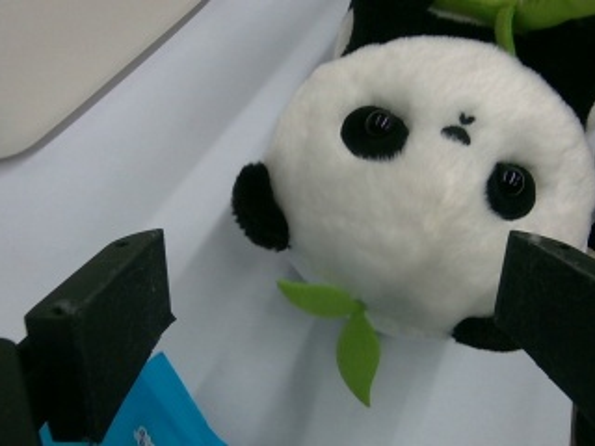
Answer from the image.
Give the depth of the spot at 298,385 relative to the camera.
Answer:
0.192 meters.
Compute the depth of the green leaf seen at 348,329 in camera coordinates.
Answer:
0.159 meters.
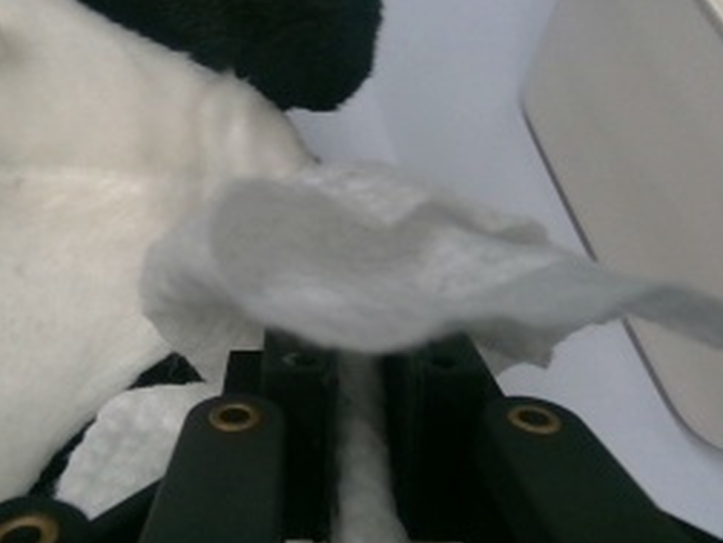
Give the depth of the spot at 460,461 relative to the camera.
Answer:
0.077 meters.
Compute the depth of the white wet wipe seen at 365,271 in camera coordinates.
Answer:
0.104 meters.
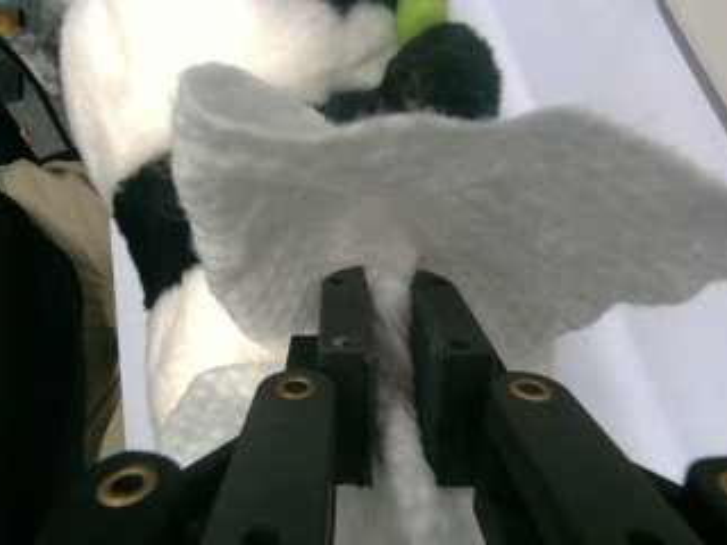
Give the depth of the spot at 573,157 relative to the camera.
Answer:
0.093 meters.
Compute the depth of the spot at 714,366 in camera coordinates.
Answer:
0.218 meters.
